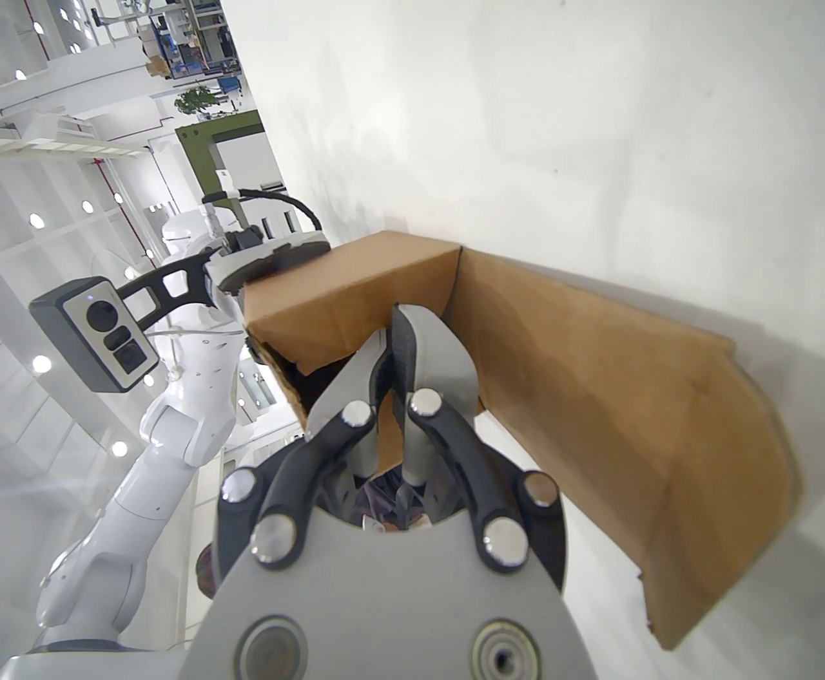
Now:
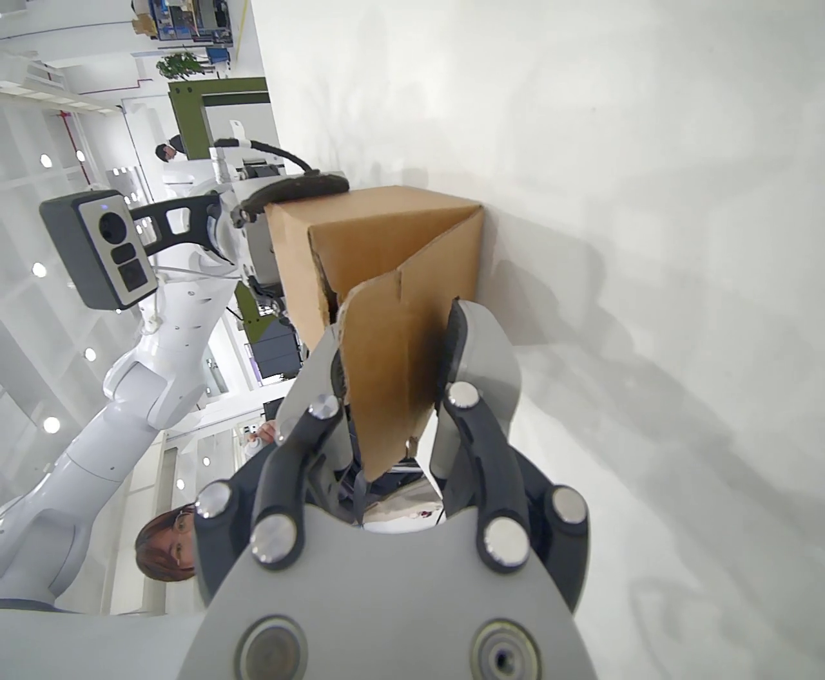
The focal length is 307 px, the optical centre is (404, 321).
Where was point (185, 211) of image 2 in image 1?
[182, 273]
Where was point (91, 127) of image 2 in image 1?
[124, 170]
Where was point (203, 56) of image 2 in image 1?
[216, 88]
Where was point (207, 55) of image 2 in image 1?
[220, 86]
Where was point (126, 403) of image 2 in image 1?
[162, 446]
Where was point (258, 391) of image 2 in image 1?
hidden
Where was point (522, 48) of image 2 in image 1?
[474, 79]
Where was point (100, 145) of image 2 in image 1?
[134, 186]
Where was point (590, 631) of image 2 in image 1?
out of view
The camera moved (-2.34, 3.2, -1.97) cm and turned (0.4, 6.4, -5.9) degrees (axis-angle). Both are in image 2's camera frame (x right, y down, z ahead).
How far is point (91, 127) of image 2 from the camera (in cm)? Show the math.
Same point in image 1: (124, 170)
Lens distortion: too large to triangulate
Estimated depth: about 471.3 cm
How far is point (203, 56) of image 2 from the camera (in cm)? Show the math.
Same point in image 1: (216, 88)
Lens distortion: too large to triangulate
Estimated depth: about 384.8 cm
